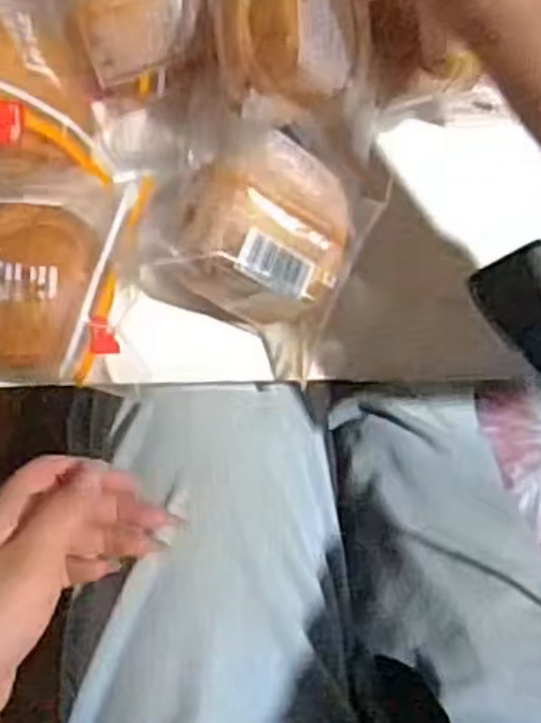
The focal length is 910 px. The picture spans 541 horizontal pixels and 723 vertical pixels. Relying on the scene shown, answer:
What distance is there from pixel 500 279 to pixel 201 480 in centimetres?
17.7

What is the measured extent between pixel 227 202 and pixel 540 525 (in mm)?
503

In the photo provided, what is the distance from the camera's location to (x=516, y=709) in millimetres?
468

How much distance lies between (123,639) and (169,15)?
0.969 feet

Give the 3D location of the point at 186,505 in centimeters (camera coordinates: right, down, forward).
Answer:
(-4.1, 7.0, 44.2)

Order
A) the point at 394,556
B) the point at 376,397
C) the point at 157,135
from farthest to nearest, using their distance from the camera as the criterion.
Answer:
1. the point at 376,397
2. the point at 394,556
3. the point at 157,135

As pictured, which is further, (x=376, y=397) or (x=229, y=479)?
(x=376, y=397)

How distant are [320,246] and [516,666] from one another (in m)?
0.252

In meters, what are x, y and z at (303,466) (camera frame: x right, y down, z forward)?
(0.017, 0.055, 0.472)

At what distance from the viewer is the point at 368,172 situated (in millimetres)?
452

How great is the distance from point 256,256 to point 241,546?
0.464ft

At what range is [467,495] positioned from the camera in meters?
0.574

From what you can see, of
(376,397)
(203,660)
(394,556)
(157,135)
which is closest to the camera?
(203,660)

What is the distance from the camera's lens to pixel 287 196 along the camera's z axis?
41.4 centimetres

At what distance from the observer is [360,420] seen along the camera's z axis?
0.634 m

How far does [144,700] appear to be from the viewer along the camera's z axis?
0.424 m

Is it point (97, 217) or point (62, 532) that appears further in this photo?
point (97, 217)

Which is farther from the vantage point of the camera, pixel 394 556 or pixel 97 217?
pixel 394 556

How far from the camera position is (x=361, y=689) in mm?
471

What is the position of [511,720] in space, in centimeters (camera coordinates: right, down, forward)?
(12.6, 18.6, 46.4)

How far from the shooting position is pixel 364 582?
1.817 feet

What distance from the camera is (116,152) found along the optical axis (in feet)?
1.534

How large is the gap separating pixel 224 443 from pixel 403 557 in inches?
6.53
